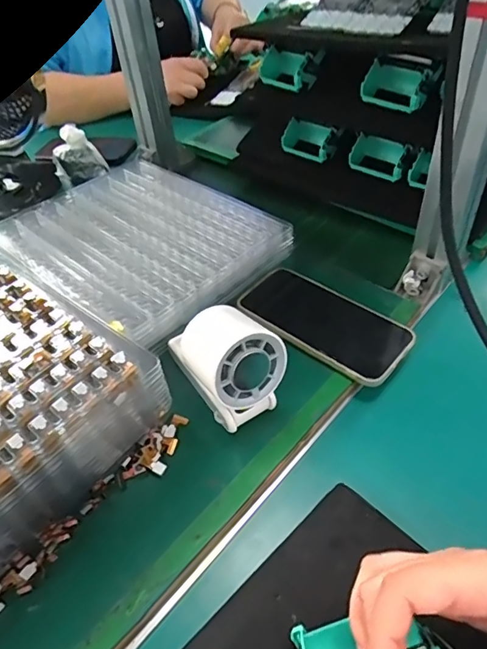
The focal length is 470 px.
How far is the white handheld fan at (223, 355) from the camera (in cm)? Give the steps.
Opposite edges: (202, 310), (271, 410)
Real size across the line of sight ≈ 9.4 cm
Size in the image = √((271 - 202)² + (410 - 310)²) = 121 px
Depth = focal length × real size / size in the image = 470 × 9.4 / 121 = 36.5 cm
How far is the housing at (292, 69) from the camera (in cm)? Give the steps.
Opposite edges: (259, 69), (317, 69)
Real size across the line of sight ≈ 7.1 cm
Size in the image = 317 - 259 = 58 px
Depth = focal length × real size / size in the image = 470 × 7.1 / 58 = 57.5 cm
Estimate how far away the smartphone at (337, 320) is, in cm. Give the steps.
Opposite edges: (250, 288), (399, 363)
Real size across the line of sight ≈ 15.7 cm
Size in the image = √((399 - 250)² + (363 - 288)²) = 167 px
Depth = focal length × real size / size in the image = 470 × 15.7 / 167 = 44.2 cm
